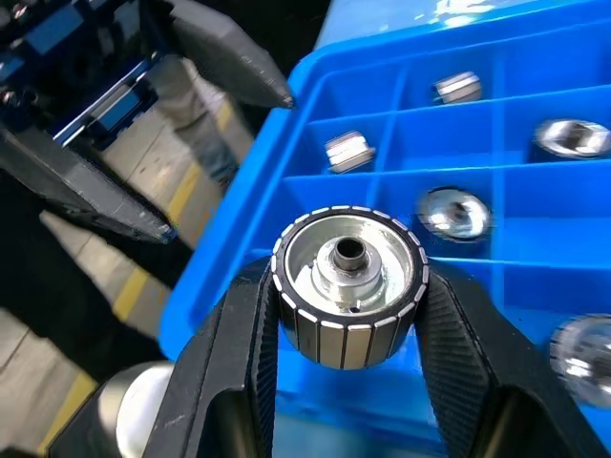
Checking the spot at pixel [226, 225] against the spot at pixel [382, 294], the farther from the camera turns out to be the spot at pixel [226, 225].
The camera is separated from the spot at pixel [404, 280] by 85 mm.
From the camera's viewpoint, the closer of the spot at pixel [299, 174] and the spot at pixel [242, 55] is the spot at pixel [242, 55].
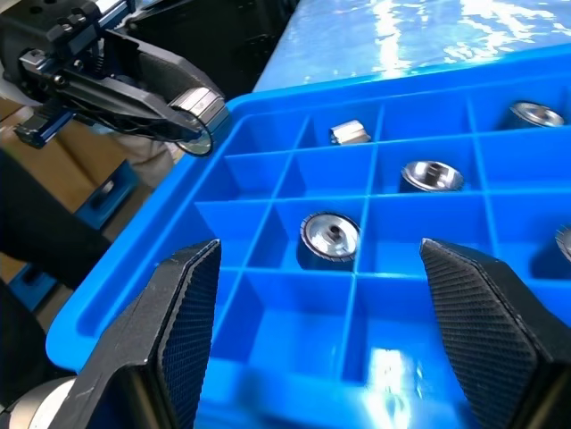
Checking the spot at pixel [170, 306] against the spot at pixel [69, 117], the farther from the camera turns out to be the spot at pixel [69, 117].
The camera is separated from the spot at pixel [478, 276] by 76 mm.
From the camera's viewpoint, the closer of the spot at pixel [177, 216] and the spot at pixel [86, 239] is the spot at pixel [177, 216].
